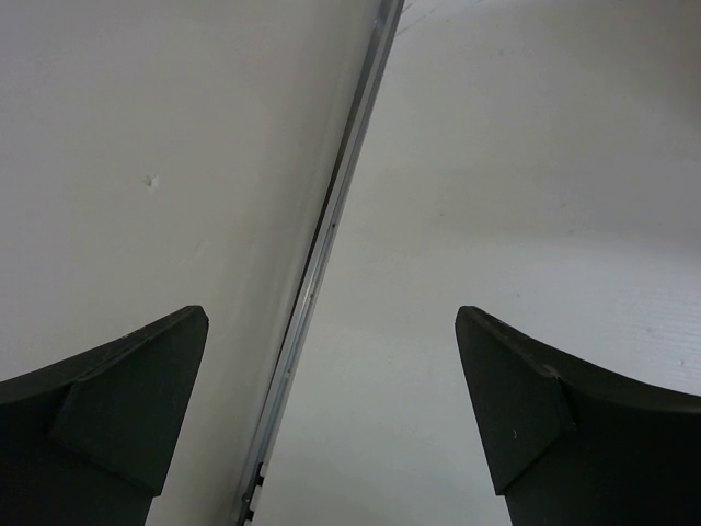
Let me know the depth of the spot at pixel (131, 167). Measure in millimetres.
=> about 290 millimetres
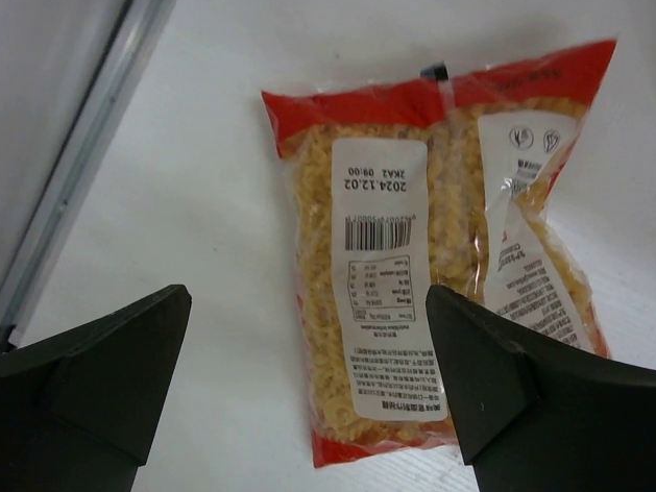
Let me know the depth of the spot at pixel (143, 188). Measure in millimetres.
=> about 250 millimetres
